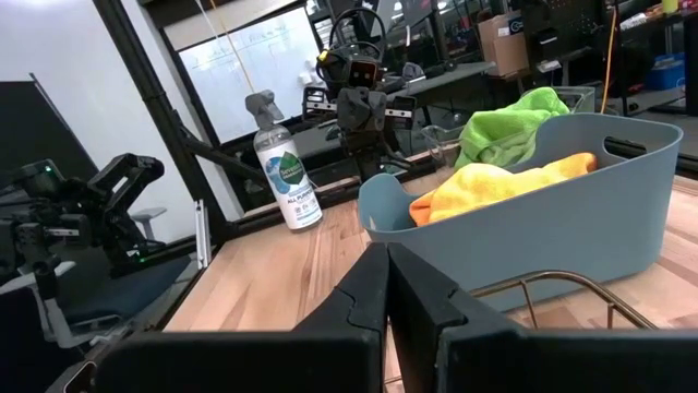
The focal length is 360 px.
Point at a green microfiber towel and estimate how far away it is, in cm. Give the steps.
Position in the image: (497, 135)
Edges: (461, 152), (568, 109)
Apparent size = √((568 − 461)² + (152 − 109)²) = 115 px
True size ≈ 19.0 cm
Depth = focal length × true size / apparent size = 360 × 19.0 / 115 = 59.5 cm
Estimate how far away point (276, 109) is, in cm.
62.0
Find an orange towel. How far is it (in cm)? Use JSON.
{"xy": [483, 185], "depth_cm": 35.0}
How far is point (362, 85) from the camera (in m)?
0.578
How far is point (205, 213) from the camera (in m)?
0.755
